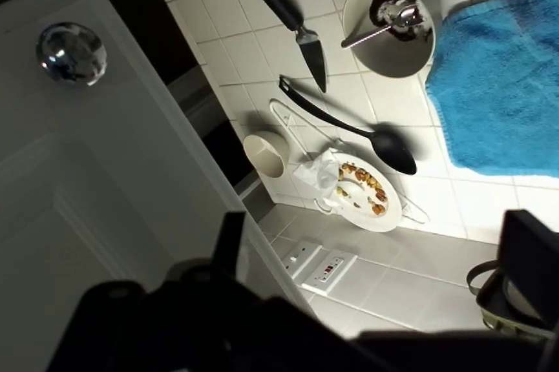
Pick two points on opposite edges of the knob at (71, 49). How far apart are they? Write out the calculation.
Actual size: about 2.9 cm
Edge pixels: (67, 81), (76, 23)
Size in the image = sqrt((76 - 67)^2 + (81 - 23)^2) = 59 px
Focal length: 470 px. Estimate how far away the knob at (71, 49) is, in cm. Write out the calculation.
Depth = focal length * actual size / size in the image = 470 * 2.9 / 59 = 23.1 cm
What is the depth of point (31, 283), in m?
0.226
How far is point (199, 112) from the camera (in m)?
1.764
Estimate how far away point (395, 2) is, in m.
0.662
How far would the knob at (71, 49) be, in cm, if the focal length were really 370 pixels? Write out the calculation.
Depth = focal length * actual size / size in the image = 370 * 2.9 / 59 = 18.2 cm
